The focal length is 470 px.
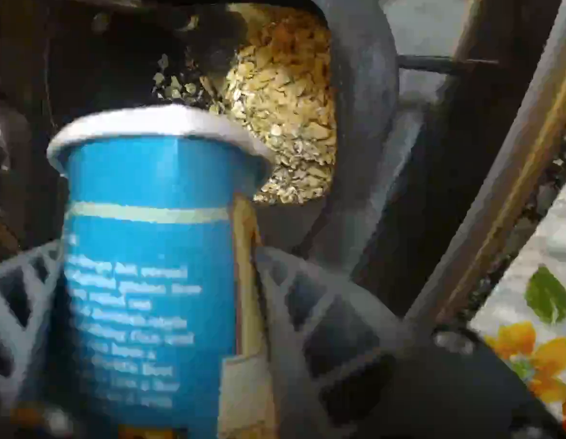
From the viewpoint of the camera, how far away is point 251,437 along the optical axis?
3.98 inches

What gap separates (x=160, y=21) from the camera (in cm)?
20.5

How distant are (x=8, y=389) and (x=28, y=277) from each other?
3.2 centimetres

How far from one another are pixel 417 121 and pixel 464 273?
0.089 m

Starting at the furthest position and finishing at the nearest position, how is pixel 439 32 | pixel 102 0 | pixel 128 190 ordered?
pixel 439 32 → pixel 102 0 → pixel 128 190

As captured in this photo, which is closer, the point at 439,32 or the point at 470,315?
the point at 439,32

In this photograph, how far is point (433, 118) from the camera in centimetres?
25.9

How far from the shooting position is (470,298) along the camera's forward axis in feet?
0.974

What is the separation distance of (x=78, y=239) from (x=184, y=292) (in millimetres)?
25

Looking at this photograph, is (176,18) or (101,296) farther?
(176,18)

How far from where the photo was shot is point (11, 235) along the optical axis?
0.466 m

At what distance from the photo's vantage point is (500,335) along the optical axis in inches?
12.10

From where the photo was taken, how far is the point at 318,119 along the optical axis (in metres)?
0.232

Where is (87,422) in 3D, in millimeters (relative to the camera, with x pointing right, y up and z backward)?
(-37, -42, -91)

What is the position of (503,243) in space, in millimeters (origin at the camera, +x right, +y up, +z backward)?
(118, -14, -270)

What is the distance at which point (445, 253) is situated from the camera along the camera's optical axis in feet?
0.909

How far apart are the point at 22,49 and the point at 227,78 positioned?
231mm

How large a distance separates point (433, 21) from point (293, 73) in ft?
0.245

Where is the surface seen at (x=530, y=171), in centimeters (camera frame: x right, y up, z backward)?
(12.2, 2.1, -24.5)

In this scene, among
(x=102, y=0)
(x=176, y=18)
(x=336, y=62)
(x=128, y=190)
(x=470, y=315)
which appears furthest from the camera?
(x=470, y=315)

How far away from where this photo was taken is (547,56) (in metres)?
0.209

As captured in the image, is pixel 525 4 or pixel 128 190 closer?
pixel 128 190

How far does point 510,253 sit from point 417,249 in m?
0.049
